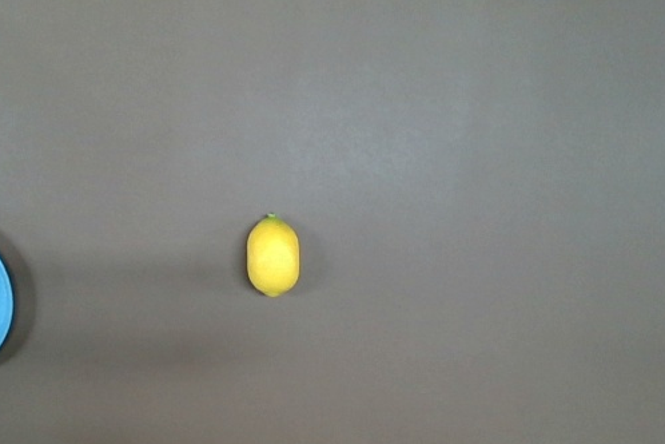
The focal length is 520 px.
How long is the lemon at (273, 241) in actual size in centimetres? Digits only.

9.0

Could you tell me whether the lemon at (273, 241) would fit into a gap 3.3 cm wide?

No.

